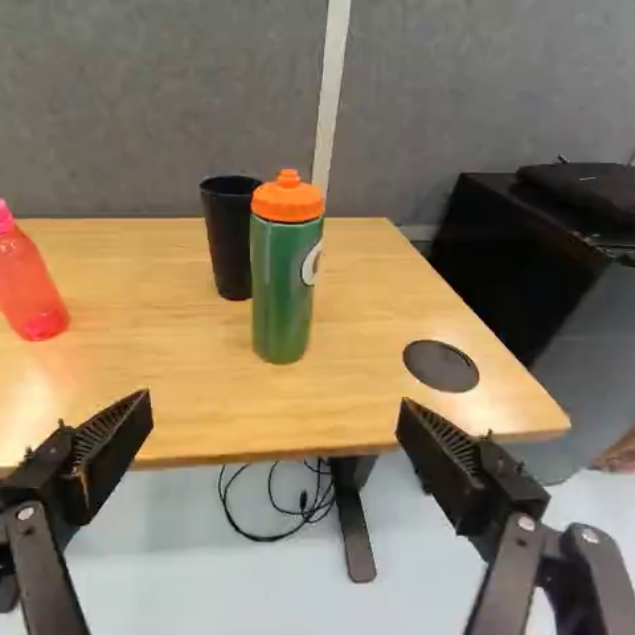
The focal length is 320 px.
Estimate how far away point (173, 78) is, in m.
0.60
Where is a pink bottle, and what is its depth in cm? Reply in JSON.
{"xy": [21, 281], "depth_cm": 36.1}
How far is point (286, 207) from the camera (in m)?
0.27
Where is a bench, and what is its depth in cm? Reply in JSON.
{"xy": [169, 404], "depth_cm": 34.5}
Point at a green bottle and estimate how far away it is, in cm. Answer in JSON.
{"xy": [283, 294], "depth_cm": 32.8}
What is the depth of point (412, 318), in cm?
47.6
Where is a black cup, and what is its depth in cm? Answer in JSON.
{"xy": [228, 238], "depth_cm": 42.5}
